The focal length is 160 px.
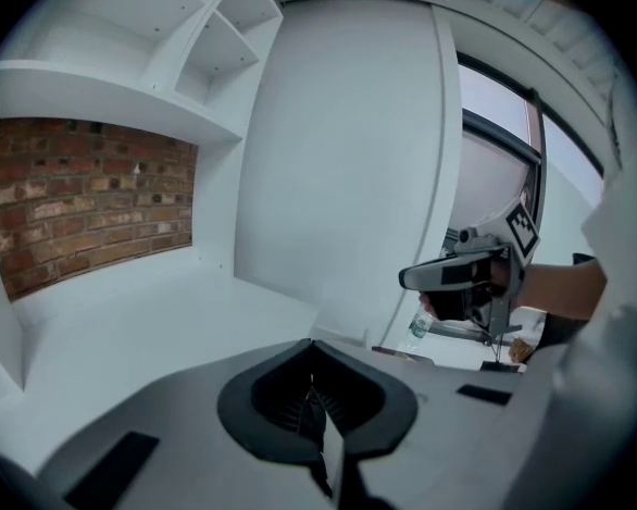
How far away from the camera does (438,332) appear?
997 mm

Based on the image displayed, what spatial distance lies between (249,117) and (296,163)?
0.335 meters

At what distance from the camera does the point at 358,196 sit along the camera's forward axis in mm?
734

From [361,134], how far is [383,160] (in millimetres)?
161

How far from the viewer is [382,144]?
2.154 ft

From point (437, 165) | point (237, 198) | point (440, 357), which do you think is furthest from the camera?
point (440, 357)

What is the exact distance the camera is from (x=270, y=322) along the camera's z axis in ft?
1.326

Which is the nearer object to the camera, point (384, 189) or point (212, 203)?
point (212, 203)

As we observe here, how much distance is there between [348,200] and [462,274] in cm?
66.8

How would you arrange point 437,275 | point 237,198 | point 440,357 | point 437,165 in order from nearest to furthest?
point 437,275 < point 237,198 < point 437,165 < point 440,357

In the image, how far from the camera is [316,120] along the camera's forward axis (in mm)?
684

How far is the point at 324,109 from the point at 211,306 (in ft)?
3.179

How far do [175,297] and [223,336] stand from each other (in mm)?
226

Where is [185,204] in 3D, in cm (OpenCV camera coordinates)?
(-59.5, -23.2, 59.6)

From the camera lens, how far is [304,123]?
27.49 inches

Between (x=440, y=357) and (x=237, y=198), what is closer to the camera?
(x=237, y=198)

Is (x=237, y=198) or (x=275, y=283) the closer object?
(x=237, y=198)

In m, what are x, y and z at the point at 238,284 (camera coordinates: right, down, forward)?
(-0.291, 0.107, 0.553)

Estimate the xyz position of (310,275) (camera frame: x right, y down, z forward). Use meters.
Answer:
(-0.043, 0.110, 0.865)

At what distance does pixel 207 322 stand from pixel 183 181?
62.0 centimetres

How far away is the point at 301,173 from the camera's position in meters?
0.761

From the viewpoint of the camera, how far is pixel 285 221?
32.74 inches

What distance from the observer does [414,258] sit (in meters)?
0.736
